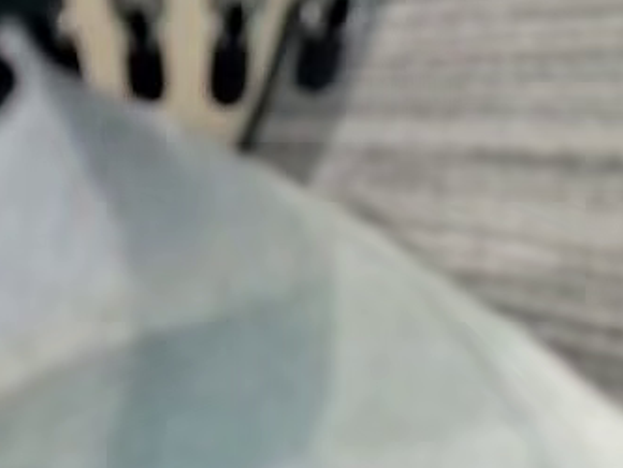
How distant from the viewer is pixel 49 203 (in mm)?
124

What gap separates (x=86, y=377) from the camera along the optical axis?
121 mm

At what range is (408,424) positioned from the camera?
0.14 metres

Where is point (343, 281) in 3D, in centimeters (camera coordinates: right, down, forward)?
(0.7, 1.1, 14.4)

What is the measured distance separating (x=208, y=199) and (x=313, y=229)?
0.03m

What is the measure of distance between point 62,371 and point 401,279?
0.08m

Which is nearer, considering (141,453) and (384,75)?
(141,453)

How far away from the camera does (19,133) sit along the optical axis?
0.12 meters

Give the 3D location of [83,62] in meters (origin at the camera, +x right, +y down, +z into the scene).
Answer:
(-0.058, -0.044, 0.142)

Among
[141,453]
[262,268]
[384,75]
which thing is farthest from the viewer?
[384,75]

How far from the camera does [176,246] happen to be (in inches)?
5.22

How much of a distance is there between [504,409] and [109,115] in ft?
0.37

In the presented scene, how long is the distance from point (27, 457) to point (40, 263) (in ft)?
0.13

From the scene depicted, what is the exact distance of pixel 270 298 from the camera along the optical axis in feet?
0.45

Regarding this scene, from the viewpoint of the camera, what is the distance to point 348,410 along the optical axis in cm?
13.2

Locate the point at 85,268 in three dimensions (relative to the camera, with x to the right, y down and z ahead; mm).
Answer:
(-50, 8, 125)

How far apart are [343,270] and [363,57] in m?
0.26

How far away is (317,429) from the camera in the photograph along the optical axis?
0.421 feet

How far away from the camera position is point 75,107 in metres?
0.13

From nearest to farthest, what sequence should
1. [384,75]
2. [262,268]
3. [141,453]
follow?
[141,453], [262,268], [384,75]

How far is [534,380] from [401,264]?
0.04m

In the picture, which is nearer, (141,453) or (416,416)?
(141,453)
